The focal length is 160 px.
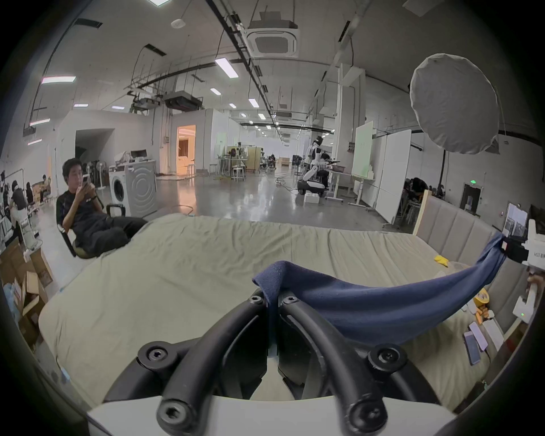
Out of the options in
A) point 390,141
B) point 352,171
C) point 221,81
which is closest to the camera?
point 390,141

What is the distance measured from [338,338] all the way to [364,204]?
4.30 metres

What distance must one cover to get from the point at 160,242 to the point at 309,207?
2873 millimetres

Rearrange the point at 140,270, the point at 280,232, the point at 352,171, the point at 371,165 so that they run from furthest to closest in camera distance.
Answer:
the point at 352,171 → the point at 371,165 → the point at 280,232 → the point at 140,270

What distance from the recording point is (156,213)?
83.63 inches

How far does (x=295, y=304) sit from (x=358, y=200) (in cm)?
408.7

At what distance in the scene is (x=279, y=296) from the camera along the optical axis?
0.10 metres

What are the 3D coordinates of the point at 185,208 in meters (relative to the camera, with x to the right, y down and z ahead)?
(-1.600, -0.193, 2.684)

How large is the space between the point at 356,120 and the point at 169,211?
6.17m

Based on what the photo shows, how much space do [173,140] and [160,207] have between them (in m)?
4.88

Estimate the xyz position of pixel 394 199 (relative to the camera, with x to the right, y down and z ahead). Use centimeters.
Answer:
(217.6, -34.6, 234.6)

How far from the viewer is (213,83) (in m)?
4.72

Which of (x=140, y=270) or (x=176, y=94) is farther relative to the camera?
(x=176, y=94)

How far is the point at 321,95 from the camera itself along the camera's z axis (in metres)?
5.24

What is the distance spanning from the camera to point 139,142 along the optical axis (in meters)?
4.62

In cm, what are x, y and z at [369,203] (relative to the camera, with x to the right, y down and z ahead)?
(232.2, -36.2, 342.2)

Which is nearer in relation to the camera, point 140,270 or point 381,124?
point 140,270

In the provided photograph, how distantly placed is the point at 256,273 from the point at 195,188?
4.31m

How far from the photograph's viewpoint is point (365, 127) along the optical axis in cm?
316.6

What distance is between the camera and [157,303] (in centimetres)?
36.1

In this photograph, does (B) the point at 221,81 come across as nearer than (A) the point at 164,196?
No

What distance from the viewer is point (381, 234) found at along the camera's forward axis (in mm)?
972

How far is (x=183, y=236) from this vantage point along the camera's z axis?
753 mm
